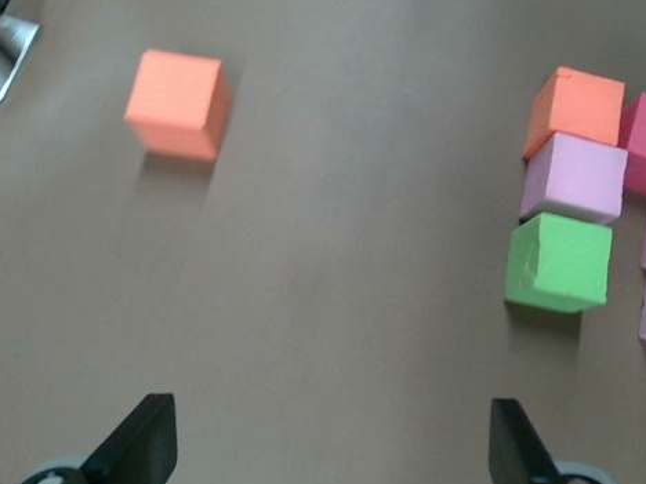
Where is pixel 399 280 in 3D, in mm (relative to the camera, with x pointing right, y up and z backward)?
(65, -32, -450)

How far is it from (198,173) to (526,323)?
309 millimetres

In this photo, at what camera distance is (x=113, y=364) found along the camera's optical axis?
1.423ft

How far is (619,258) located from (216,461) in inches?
14.88

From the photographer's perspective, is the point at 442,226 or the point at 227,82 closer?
the point at 442,226

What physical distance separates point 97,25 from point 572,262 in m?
0.467

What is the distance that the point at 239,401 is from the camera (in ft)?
1.402

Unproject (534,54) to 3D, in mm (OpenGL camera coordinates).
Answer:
(208, 185, -502)

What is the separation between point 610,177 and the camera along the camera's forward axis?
41.1cm

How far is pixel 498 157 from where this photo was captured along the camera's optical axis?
47.7 cm

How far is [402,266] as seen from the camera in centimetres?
45.3

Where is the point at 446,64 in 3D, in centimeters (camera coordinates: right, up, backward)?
(11.9, 17.1, -49.9)

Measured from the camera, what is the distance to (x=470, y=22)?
20.07 inches

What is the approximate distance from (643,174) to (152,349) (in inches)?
17.22

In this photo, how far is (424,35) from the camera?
1.659ft

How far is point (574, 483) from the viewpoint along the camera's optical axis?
0.104 metres

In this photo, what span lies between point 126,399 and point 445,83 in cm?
38.5

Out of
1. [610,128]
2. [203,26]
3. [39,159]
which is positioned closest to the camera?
[610,128]

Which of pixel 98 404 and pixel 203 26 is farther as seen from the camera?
pixel 203 26

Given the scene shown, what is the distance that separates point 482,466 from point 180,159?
0.357 metres

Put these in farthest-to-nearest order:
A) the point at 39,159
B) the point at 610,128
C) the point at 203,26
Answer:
the point at 203,26
the point at 39,159
the point at 610,128

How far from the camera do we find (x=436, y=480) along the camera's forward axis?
1.355ft

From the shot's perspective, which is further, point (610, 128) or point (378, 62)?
point (378, 62)
